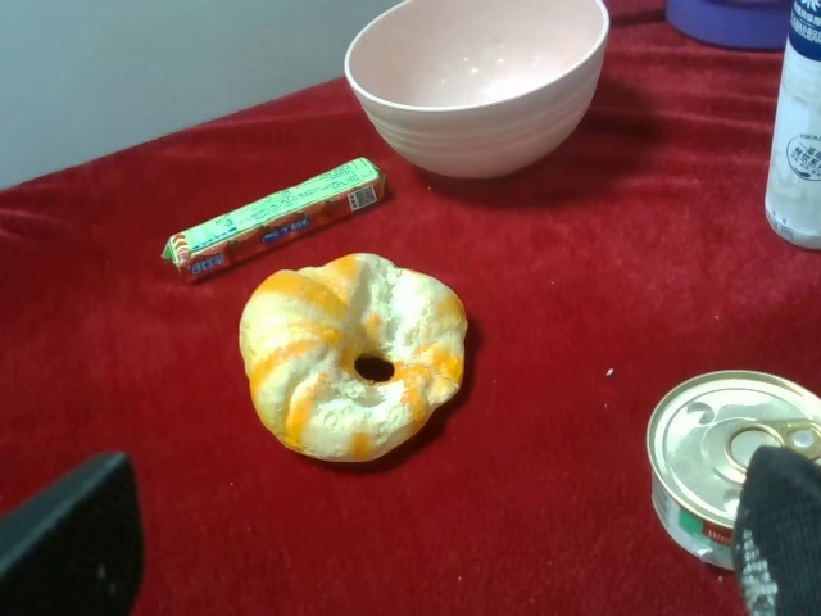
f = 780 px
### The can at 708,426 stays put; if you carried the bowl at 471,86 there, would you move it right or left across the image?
Right

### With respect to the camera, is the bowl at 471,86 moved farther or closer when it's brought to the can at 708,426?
Closer

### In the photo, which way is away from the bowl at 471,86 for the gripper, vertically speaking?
Down

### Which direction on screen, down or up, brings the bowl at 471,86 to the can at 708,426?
Down

